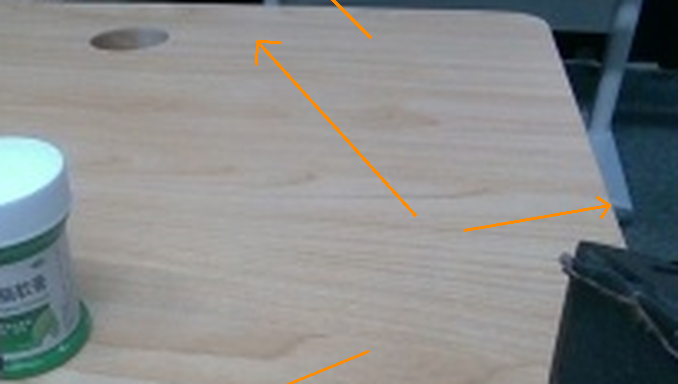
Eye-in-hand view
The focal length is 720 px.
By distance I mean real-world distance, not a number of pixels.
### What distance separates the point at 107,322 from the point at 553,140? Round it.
21 cm

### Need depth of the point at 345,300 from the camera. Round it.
22 cm

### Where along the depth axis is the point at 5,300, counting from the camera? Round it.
17 cm

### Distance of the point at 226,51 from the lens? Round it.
43 cm

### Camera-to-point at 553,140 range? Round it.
33 cm

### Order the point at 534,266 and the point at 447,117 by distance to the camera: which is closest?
the point at 534,266

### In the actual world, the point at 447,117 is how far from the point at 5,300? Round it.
23 cm

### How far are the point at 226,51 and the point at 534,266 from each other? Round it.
25 cm

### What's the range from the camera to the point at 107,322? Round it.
20 cm

